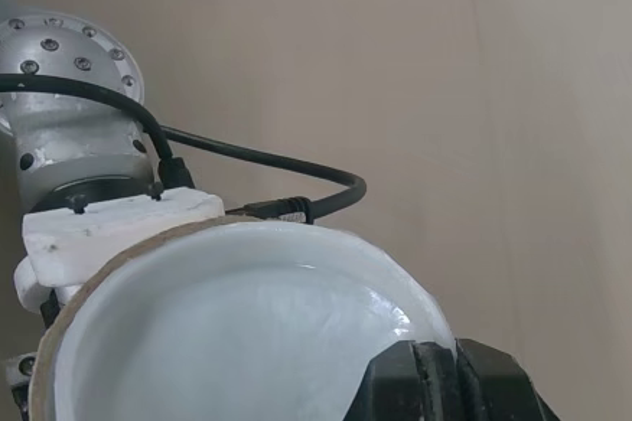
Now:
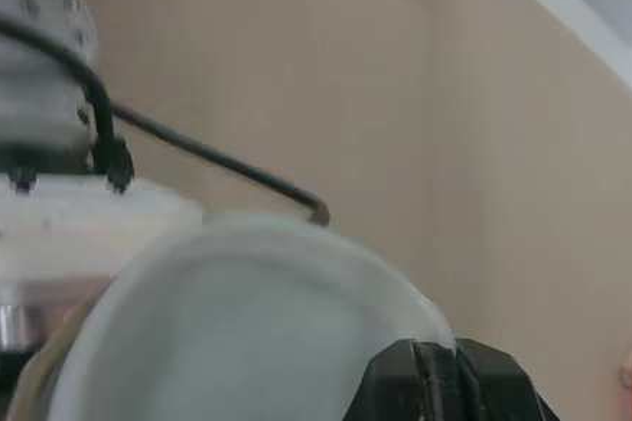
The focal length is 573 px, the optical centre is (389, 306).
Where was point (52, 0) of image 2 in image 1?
[101, 56]
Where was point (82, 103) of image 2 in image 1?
[137, 134]
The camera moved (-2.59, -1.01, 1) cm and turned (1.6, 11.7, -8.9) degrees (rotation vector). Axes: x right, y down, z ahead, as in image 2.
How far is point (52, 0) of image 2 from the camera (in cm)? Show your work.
Match in image 1: (101, 56)
Lens distortion: small
Corrected for the turn = (101, 56) rotated by (-1.6, -11.7, 8.9) degrees = (-10, -12)
Parallax in x = -10 - 52 = -62 px
Pixels from centre = -10 - 389 = -399 px
Depth = (focal length * move right - pixels from centre * move ahead) / parallax = (573 * (-2.59) - (-399) * 1) / (-62) = (-1484.07 - (-399)) / (-62) = -1085.07 / (-62) = 17.5 cm
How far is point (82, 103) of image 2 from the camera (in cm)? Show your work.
Match in image 1: (137, 134)
Lens distortion: small
Corrected for the turn = (137, 134) rotated by (-1.6, -11.7, 8.9) degrees = (19, 82)
Parallax in x = 19 - 82 = -63 px
Pixels from centre = 19 - 389 = -370 px
Depth = (focal length * move right - pixels from centre * move ahead) / parallax = (573 * (-2.59) - (-370) * 1) / (-63) = (-1484.07 - (-370)) / (-63) = -1114.07 / (-63) = 17.7 cm
